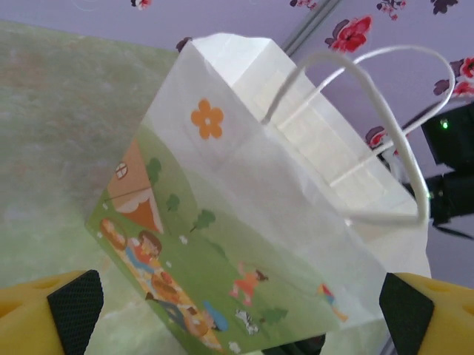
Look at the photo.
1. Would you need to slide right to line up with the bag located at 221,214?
no
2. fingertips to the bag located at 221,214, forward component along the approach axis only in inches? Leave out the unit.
4
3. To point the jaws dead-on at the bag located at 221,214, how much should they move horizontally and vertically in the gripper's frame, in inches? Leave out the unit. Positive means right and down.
(-1, 2)
